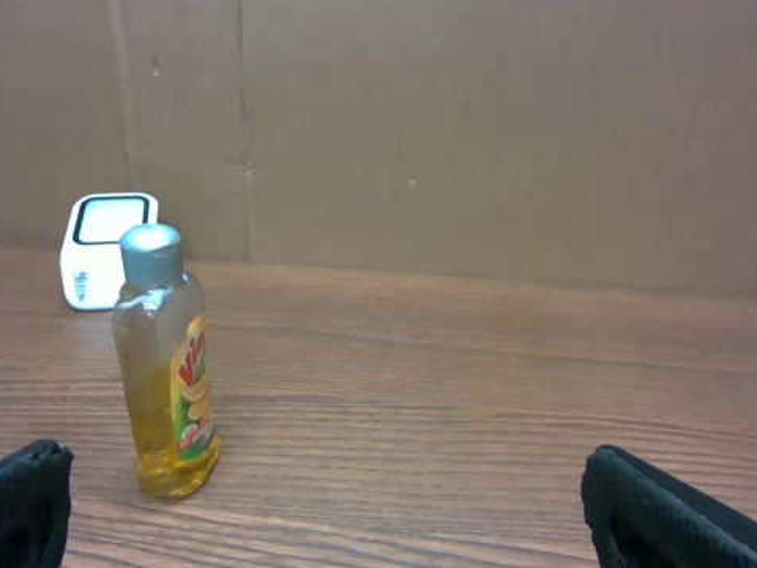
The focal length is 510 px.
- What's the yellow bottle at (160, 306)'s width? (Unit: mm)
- 47 millimeters
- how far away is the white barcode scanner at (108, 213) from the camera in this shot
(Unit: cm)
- 54.7 centimeters
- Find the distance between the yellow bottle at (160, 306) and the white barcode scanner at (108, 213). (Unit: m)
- 0.328 meters
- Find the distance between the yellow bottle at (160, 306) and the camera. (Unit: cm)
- 27.1 centimeters
